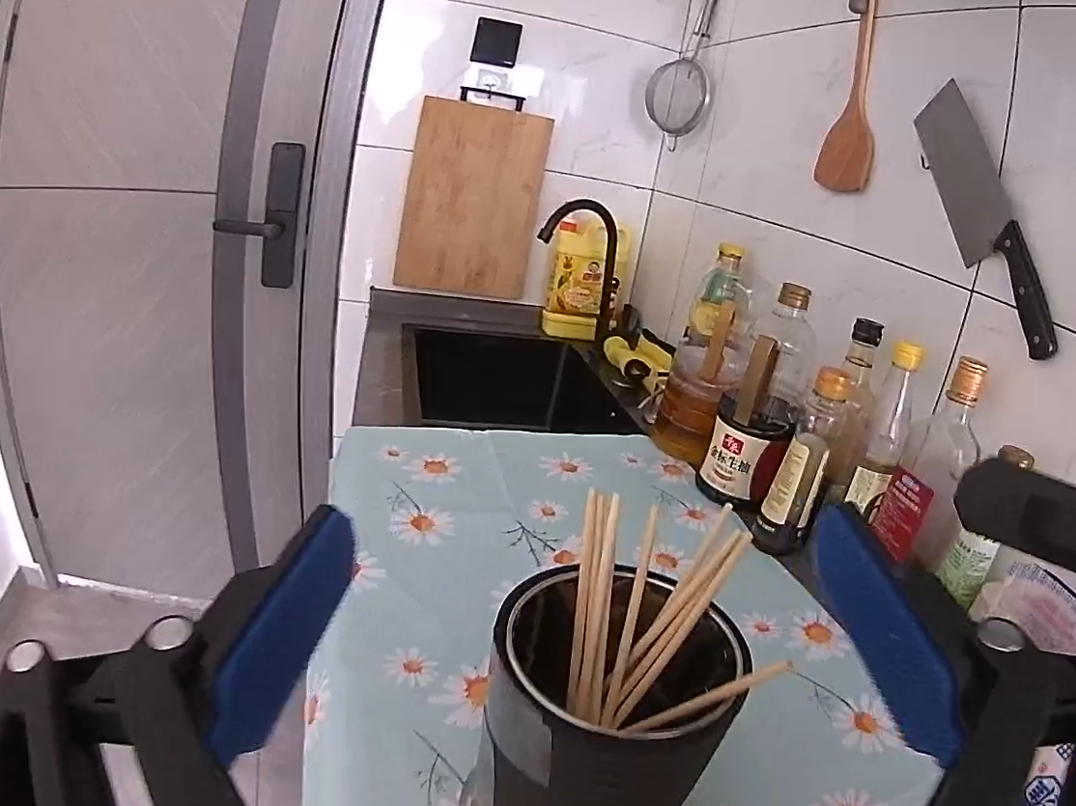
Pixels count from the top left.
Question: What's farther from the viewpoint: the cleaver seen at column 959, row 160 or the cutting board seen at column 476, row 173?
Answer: the cutting board

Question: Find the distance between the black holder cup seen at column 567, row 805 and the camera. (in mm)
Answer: approx. 188 mm

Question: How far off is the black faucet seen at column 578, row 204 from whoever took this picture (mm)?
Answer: approx. 980 mm

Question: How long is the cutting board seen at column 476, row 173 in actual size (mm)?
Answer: approx. 360 mm

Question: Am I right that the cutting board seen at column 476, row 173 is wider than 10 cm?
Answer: yes

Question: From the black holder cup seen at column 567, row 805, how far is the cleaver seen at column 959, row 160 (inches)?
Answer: approx. 24 in

